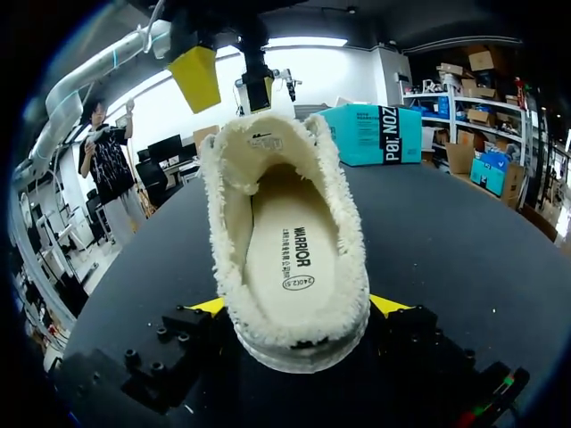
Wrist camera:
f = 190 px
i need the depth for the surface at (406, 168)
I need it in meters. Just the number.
0.382
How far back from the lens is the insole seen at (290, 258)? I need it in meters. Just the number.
0.114
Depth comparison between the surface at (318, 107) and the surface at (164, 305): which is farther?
surface at (318, 107)
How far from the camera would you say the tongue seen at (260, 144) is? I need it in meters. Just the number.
0.118
